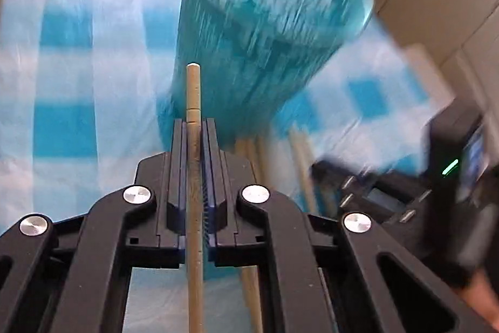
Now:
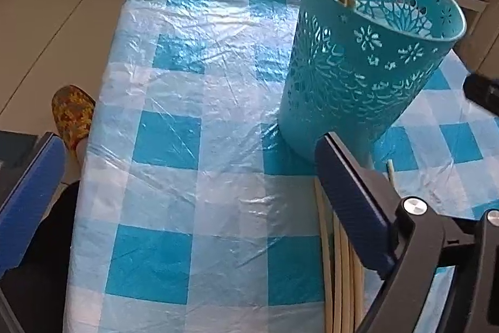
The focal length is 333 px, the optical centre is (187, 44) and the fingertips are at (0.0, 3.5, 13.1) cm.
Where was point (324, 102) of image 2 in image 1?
[215, 88]
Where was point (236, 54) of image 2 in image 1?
[124, 25]
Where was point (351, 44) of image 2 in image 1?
[238, 42]
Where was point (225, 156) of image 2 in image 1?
[122, 141]
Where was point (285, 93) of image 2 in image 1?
[176, 71]
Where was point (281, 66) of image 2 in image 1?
[172, 33]
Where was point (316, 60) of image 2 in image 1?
[204, 49]
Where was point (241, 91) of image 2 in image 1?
[132, 66]
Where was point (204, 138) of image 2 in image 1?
[99, 125]
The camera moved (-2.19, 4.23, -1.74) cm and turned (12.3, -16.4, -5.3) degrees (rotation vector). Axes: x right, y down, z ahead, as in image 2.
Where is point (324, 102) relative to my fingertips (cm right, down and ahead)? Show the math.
Same point in image 1: (215, 88)
Lens distortion: significant, but it mostly cancels in the depth
Corrected for the turn = (215, 88) rotated by (-12.3, 16.4, 5.3) degrees = (313, 178)
Parallax in y = 178 − 102 = 76 px
Pixels from centre = 178 − 44 = 134 px
Depth = (focal length × move down − pixels from centre × move ahead) / parallax = (333 × 4.23 − 134 × (-1.74)) / 76 = (1408.59 − (-233.16)) / 76 = 1641.75 / 76 = 21.6 cm
Right of the camera ≈ 9.6 cm
Down from the camera ≈ 4.0 cm
Offset = (right, down, depth) − fingertips = (9.6, 4.0, 21.6) − (0.0, 3.5, 13.1) = (9.6, 0.5, 8.5) cm
Between the fingers? no
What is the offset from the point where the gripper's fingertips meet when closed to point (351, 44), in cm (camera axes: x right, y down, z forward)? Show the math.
Same point in image 1: (238, 42)
Lens distortion: significant, but it mostly cancels in the depth
Corrected for the turn = (238, 42) rotated by (-12.3, 16.4, 5.3) degrees = (342, 128)
Parallax in y = 128 − 44 = 84 px
Pixels from centre = 128 − 44 = 84 px
Depth = (focal length × move down − pixels from centre × move ahead) / parallax = (333 × 4.23 − 84 × (-1.74)) / 84 = (1408.59 − (-146.16)) / 84 = 1554.75 / 84 = 18.5 cm
Right of the camera ≈ 10.0 cm
Down from the camera ≈ 0.0 cm
Offset = (right, down, depth) − fingertips = (10.0, 0.0, 18.5) − (0.0, 3.5, 13.1) = (10.0, -3.5, 5.4) cm
Between the fingers? no
